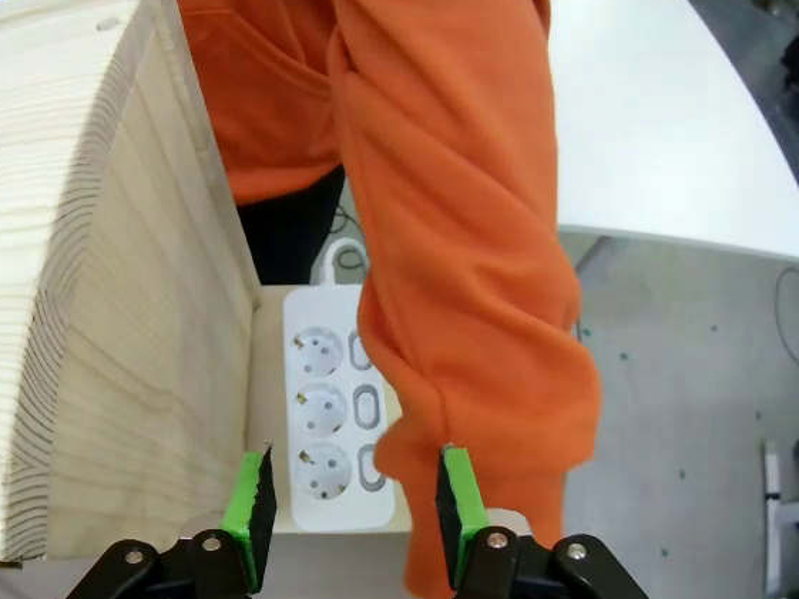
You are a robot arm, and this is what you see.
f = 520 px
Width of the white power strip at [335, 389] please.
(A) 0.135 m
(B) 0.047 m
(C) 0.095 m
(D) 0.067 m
D
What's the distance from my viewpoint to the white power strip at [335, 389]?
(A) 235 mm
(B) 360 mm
B
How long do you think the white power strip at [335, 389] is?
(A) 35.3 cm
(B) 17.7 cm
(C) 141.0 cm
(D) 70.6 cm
B
